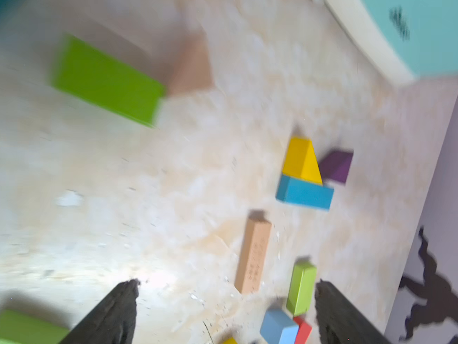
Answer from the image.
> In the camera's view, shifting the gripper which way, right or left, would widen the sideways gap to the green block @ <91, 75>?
right
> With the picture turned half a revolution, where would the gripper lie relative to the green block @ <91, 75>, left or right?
left
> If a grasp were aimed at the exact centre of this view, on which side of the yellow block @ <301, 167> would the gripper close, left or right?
left
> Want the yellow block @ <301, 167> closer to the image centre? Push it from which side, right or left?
right
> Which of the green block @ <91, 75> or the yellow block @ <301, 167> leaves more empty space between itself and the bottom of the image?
the green block
